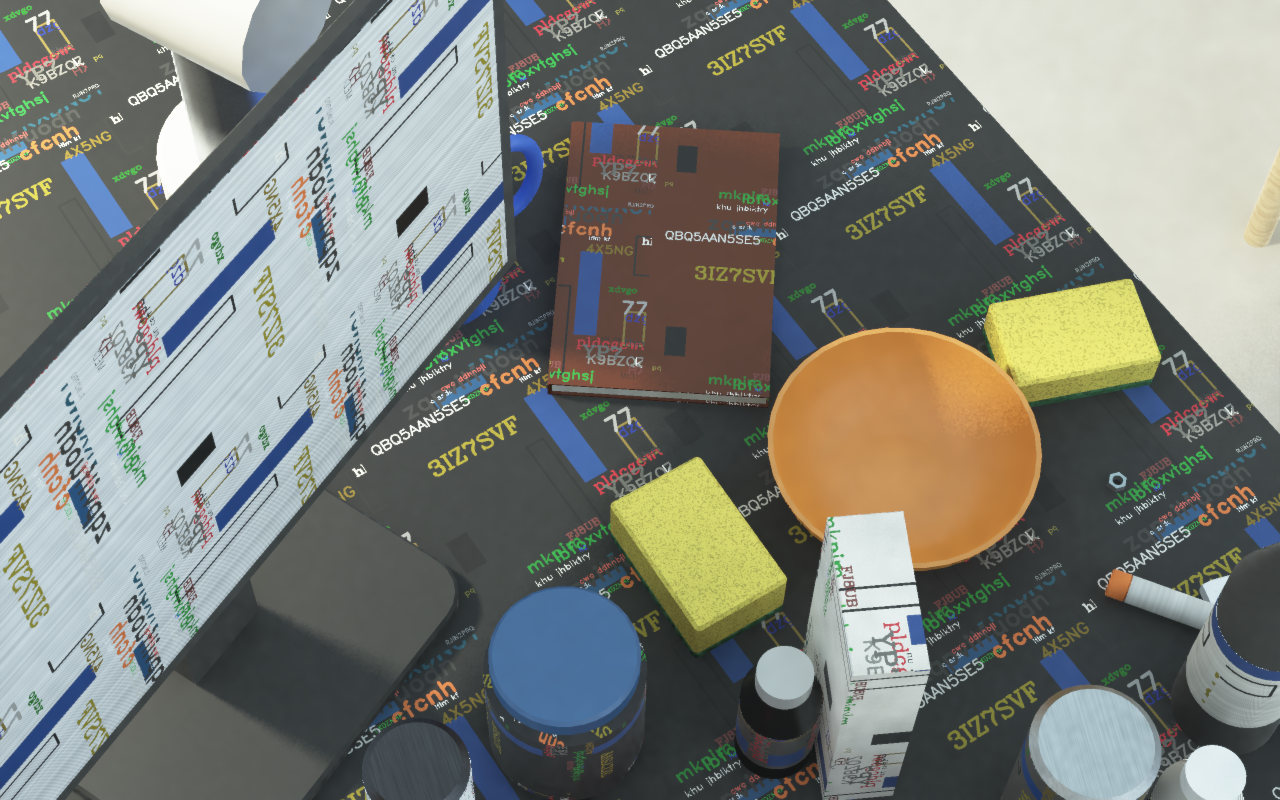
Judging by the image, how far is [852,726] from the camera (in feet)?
4.024

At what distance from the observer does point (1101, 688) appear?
122.4 centimetres

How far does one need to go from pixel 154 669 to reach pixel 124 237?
34.8 centimetres

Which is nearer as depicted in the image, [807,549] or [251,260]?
[251,260]

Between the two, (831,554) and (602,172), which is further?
(602,172)

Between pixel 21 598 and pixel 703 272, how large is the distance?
1.739 feet

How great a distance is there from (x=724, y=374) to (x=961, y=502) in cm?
15.8

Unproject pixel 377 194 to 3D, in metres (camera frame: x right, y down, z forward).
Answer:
(-0.128, -0.100, 1.185)

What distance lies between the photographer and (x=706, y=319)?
1.456 m

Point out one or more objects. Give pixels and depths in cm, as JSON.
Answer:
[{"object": "jar", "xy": [565, 693], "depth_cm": 123.5}, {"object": "bottle", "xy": [778, 713], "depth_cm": 126.0}]

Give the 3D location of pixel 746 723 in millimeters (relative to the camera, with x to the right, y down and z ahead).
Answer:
(56, 170, 1281)

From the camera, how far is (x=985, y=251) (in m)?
1.498

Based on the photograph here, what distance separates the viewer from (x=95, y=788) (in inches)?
51.41

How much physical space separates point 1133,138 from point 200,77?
1491 millimetres

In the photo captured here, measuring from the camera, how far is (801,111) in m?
1.548

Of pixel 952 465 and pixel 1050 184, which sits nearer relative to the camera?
pixel 952 465

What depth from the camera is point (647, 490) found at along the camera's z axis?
136.8cm

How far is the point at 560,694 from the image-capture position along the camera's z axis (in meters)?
1.235
